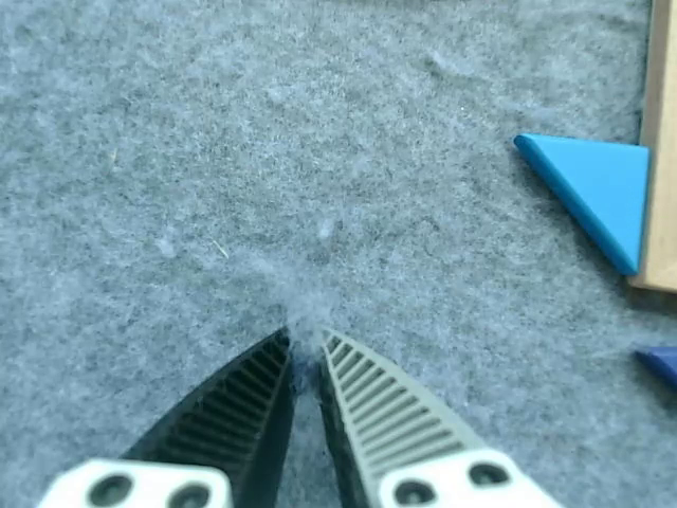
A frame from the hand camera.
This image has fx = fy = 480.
Input: If you stretched a string from the surface at (91, 69) straight to the surface at (263, 374), how long would it be? Roughly is fine.
Output: About 10 cm, straight-line.
Input: Estimate depth: the surface at (276, 268). Roughly is fine.
Output: About 13 cm from the camera.
Input: Would the surface at (263, 374) be farther from the viewpoint than the surface at (456, 161)?
Output: no
Input: At what distance from the camera does the surface at (654, 290) appear? Roughly is fine.
Output: Its depth is about 13 cm.
Input: More than 6 cm between the camera and the surface at (91, 69)?
Output: yes
Input: What's the depth to the surface at (30, 134)? Roughly is fine.
Output: Its depth is about 13 cm.
Input: How far is the surface at (20, 309) from where the picture was taken? Roughly is fine.
Output: 13 cm, roughly.
Input: how far apart the surface at (654, 290) and the surface at (276, 268)
Roughly is fine.
Output: They're about 10 cm apart.
